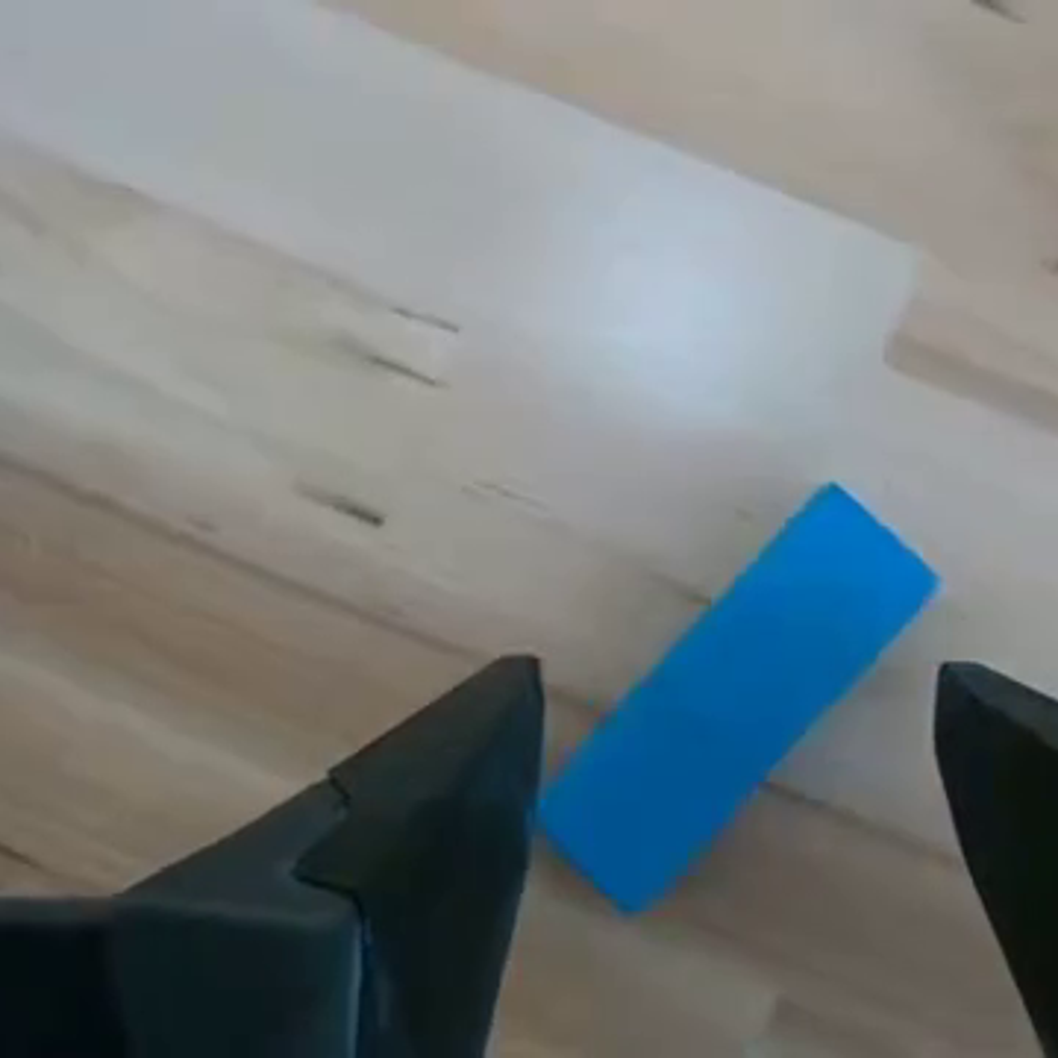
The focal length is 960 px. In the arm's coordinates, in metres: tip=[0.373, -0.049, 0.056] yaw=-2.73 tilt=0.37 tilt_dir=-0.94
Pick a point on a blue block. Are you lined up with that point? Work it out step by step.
Blue block: at (780, 648)
Spot straight below the gripper: (741, 645)
Offset right in the picture ~ 0.006 m
Offset up in the picture ~ -0.001 m
Picture right, in the arm's axes = (cos(yaw), sin(yaw)) = (cos(-2.73), sin(-2.73)) = (-0.916, -0.400)
Picture up, in the arm's axes = (-sin(yaw), cos(yaw)) = (0.400, -0.916)
Move = offset right * picture right + offset up * picture up = 0.006 * (-0.916, -0.400) + (-0.001) * (0.400, -0.916) = (-0.006, -0.001) m
Target = tip + move = (0.373, -0.049) + (-0.006, -0.001) = (0.367, -0.050) m
Length of the move = sqrt((-0.006)**2 + (-0.001)**2) = 0.006 m
Lined up (within 0.02 m)? 0.006 < 0.02, so yes
